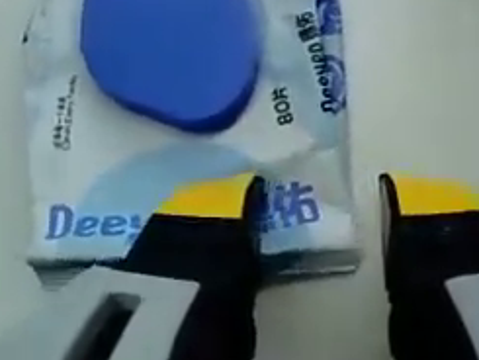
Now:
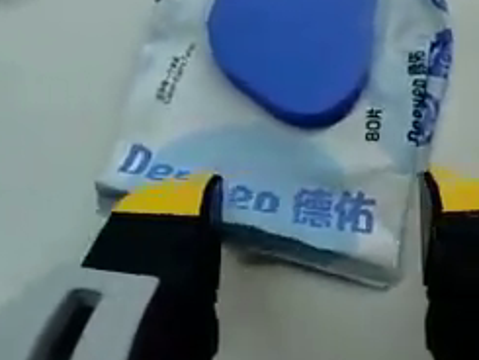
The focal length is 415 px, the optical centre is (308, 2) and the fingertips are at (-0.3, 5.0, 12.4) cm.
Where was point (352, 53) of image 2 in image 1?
[237, 37]
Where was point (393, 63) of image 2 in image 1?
[283, 34]
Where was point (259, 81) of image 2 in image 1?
[150, 96]
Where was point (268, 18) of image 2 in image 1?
[141, 25]
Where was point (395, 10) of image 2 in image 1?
out of view
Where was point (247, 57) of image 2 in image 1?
[130, 75]
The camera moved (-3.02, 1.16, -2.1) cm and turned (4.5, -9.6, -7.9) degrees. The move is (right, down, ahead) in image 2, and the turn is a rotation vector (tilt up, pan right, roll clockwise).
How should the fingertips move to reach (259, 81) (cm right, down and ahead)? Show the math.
Match in image 1: (150, 96)
Lens distortion: too large to triangulate
Depth ≈ 16.6 cm
Right of the camera = (x - centre x) · depth / focal length = (259 - 308) · 16.6 / 415 = -2.0 cm
Down from the camera = (y - centre y) · depth / focal length = (81 - 2) · 16.6 / 415 = 3.2 cm
Offset = (right, down, depth) - fingertips = (-2.0, 3.2, 16.6) - (-0.3, 5.0, 12.4) = (-1.7, -1.8, 4.2) cm
Between the fingers? no
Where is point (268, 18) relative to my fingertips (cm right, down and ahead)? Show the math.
Match in image 1: (141, 25)
Lens distortion: too large to triangulate
Depth ≈ 18.4 cm
Right of the camera = (x - centre x) · depth / focal length = (268 - 308) · 18.4 / 415 = -1.8 cm
Down from the camera = (y - centre y) · depth / focal length = (18 - 2) · 18.4 / 415 = 0.7 cm
Offset = (right, down, depth) - fingertips = (-1.8, 0.7, 18.4) - (-0.3, 5.0, 12.4) = (-1.5, -4.3, 6.0) cm
Between the fingers? no
